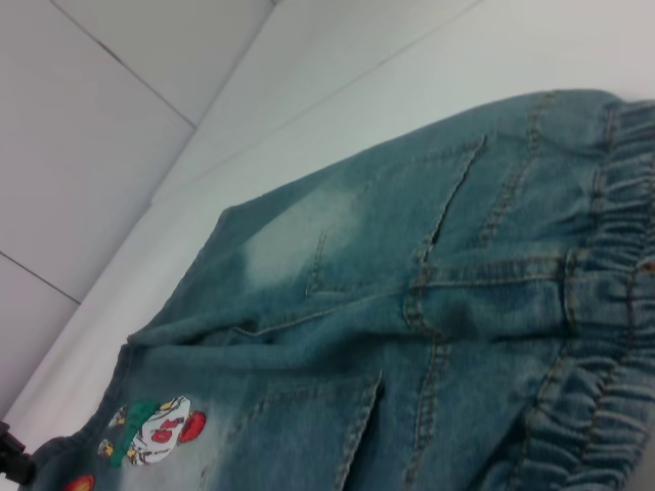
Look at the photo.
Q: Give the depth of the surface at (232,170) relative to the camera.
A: Depth: 811 mm.
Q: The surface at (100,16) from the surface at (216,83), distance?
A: That's roughly 234 mm.
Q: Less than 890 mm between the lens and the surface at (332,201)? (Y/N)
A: Y
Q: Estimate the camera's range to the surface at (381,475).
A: Estimated at 287 mm.
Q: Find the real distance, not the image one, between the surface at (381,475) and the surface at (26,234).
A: approx 829 mm
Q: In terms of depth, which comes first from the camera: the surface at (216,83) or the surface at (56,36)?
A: The surface at (56,36).
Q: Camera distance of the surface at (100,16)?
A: I'd say 1063 mm.
